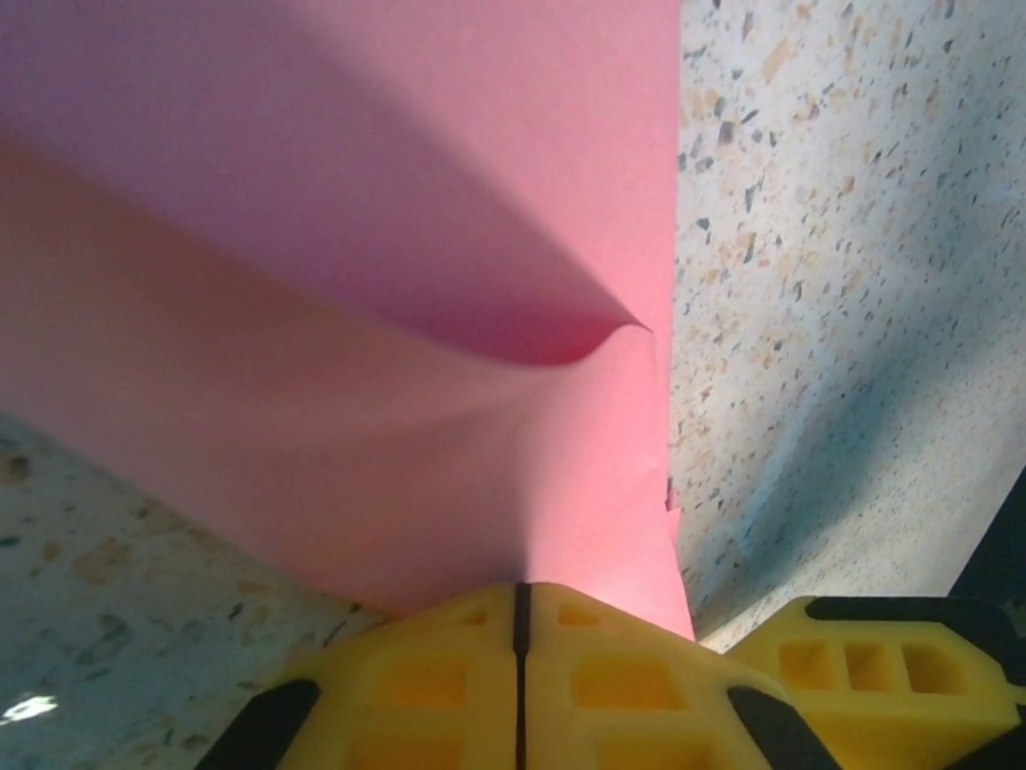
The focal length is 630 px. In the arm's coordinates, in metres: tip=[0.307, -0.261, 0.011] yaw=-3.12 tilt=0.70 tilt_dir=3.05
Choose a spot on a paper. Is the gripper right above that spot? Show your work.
Paper: pixel (355, 308)
Where the gripper would land: (511, 603)
Gap right in the image ≈ -0.018 m
Gap up in the image ≈ 0.054 m
Image right, in the arm's axes = (cos(yaw), sin(yaw)) = (cos(-3.12), sin(-3.12)) = (-1.000, -0.022)
Image up, in the arm's axes = (-sin(yaw), cos(yaw)) = (0.022, -1.000)
Move = gap right × image right + gap up × image up = -0.018 × (-1.000, -0.022) + 0.054 × (0.022, -1.000) = (0.019, -0.054) m
Goal = tip + move = (0.307, -0.261) + (0.019, -0.054) = (0.326, -0.315) m
Distance to move = √(0.019² + (-0.054)²) = 0.057 m
Lined up (within 0.02 m)? 0.057 ≥ 0.02, so no
